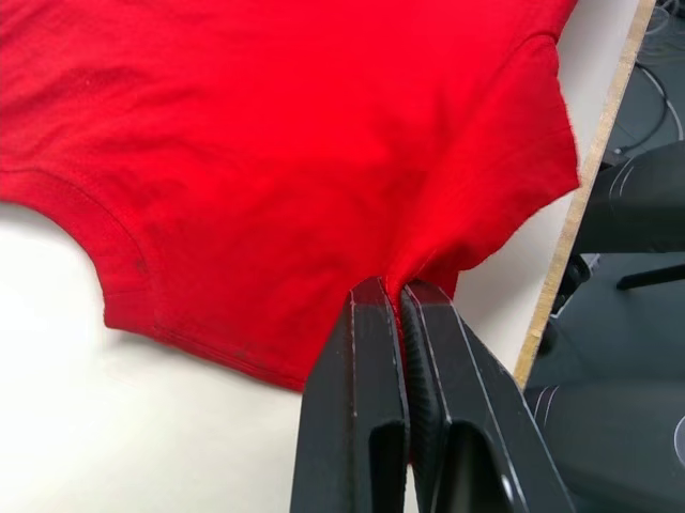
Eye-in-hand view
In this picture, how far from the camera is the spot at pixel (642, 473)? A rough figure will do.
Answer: 11 in
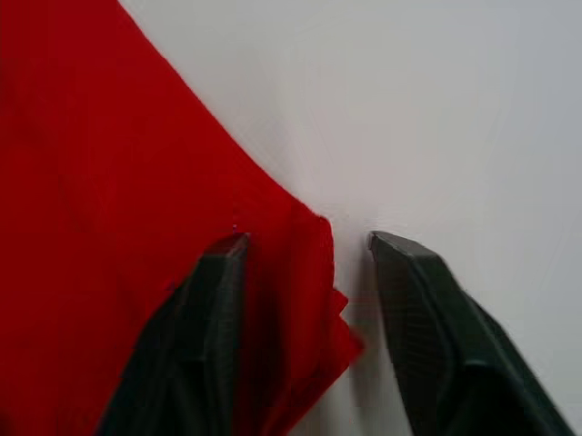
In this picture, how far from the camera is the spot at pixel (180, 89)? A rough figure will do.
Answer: 5 in
